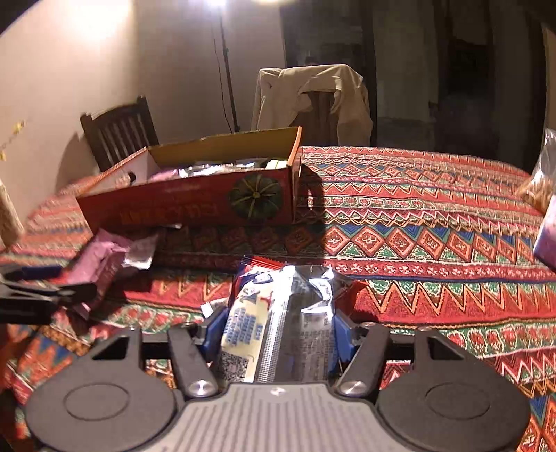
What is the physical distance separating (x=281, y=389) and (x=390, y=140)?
203.3 cm

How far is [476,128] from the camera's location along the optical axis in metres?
1.421

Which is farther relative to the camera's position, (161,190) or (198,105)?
(198,105)

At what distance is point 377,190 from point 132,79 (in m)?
1.176

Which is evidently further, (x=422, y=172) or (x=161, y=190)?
(x=422, y=172)

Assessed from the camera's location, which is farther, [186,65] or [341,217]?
[186,65]

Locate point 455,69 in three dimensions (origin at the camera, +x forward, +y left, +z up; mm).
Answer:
(1204, -1295, 1335)

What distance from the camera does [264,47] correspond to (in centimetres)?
131.3

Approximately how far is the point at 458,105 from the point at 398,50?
608 millimetres

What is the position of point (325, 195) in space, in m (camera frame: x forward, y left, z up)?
(0.340, -0.063, 0.074)

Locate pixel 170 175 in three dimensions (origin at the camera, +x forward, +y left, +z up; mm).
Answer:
(433, 199, 139)

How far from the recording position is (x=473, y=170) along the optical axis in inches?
15.71

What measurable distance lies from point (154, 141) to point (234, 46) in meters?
0.884

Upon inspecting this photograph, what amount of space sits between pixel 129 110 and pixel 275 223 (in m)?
1.033

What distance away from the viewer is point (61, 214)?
44.6 centimetres

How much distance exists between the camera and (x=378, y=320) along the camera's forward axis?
0.572 ft

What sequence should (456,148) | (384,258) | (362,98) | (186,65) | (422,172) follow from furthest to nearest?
(456,148) > (186,65) > (362,98) > (422,172) > (384,258)

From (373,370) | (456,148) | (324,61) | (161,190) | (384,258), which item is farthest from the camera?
(456,148)

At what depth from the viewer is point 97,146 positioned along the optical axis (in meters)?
0.718

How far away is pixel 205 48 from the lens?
1203 millimetres

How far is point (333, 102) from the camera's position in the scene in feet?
3.260

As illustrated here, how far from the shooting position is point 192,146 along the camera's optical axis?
45.6cm

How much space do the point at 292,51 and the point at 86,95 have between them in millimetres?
1351
